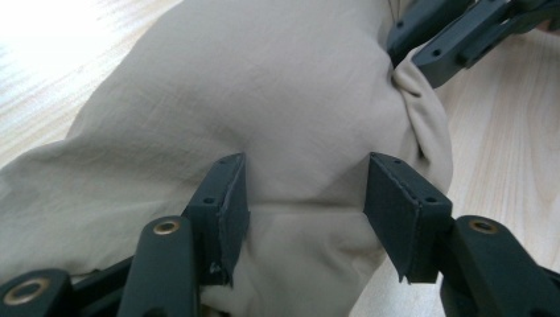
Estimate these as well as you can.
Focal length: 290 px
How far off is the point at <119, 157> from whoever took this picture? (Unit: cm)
9.3 cm
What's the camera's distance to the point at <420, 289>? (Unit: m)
0.109 m
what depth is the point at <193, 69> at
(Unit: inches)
3.6 in
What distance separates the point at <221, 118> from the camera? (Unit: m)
0.093 m
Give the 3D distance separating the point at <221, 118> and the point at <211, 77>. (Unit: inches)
0.5 in
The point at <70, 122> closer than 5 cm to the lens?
no
